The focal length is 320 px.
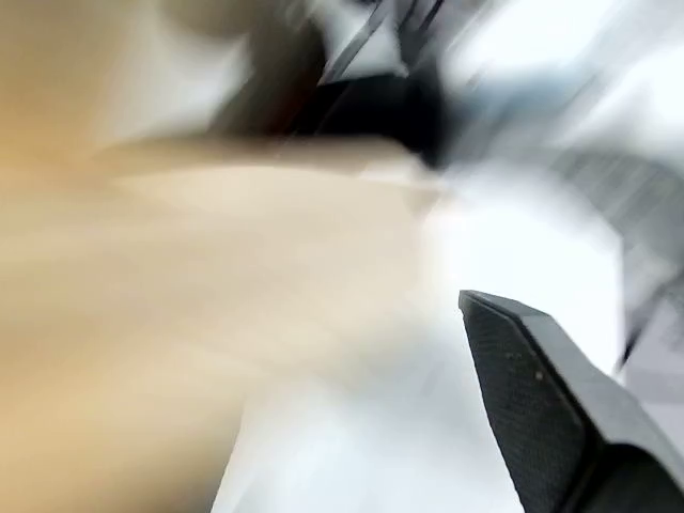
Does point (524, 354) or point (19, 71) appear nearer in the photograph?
point (524, 354)

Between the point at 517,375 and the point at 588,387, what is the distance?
0.043 feet

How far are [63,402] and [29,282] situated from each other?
1.08 inches

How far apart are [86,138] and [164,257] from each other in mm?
57

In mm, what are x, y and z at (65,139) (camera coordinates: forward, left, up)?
(98, 88, 42)

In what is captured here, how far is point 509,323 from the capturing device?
0.071m

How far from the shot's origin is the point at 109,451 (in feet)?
0.188

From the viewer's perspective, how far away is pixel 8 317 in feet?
0.206

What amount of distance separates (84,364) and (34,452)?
1.6 centimetres

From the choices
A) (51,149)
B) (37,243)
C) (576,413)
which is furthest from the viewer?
(51,149)

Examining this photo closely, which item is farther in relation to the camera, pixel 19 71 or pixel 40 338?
pixel 19 71

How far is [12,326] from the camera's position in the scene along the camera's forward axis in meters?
0.062

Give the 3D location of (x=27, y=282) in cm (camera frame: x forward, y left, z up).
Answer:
(6.7, 6.7, -0.1)

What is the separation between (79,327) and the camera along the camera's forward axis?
0.066m

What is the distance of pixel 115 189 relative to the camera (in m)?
0.087

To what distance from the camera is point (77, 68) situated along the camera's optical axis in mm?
103

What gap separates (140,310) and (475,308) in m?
0.082

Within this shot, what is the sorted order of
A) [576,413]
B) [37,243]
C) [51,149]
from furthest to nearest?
[51,149] → [37,243] → [576,413]

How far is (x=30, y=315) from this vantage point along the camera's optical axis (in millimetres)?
64

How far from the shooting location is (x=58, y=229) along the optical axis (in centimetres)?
7.7

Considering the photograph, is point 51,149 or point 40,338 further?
point 51,149

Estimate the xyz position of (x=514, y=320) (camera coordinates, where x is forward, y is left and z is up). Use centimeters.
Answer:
(7.0, -3.5, -0.9)
